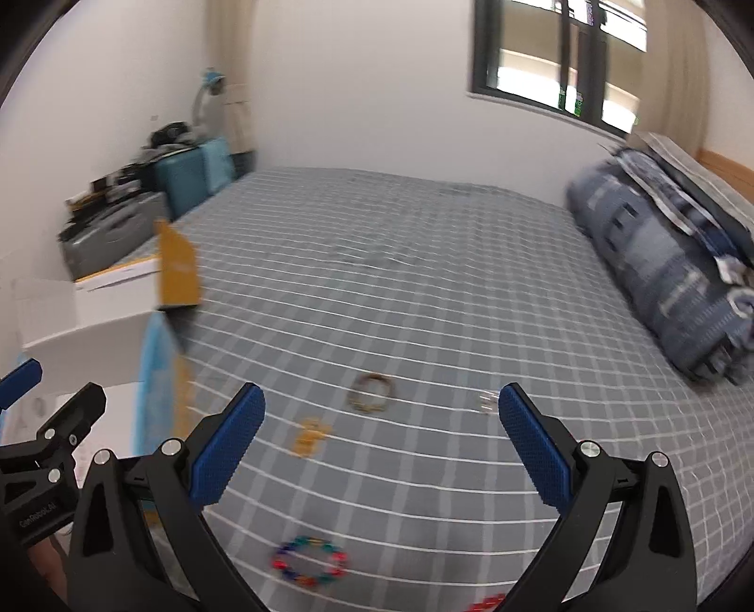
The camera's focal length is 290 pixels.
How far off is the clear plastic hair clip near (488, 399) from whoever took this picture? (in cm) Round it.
Around 36cm.
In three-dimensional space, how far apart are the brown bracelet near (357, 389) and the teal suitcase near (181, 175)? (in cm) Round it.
Around 108cm.
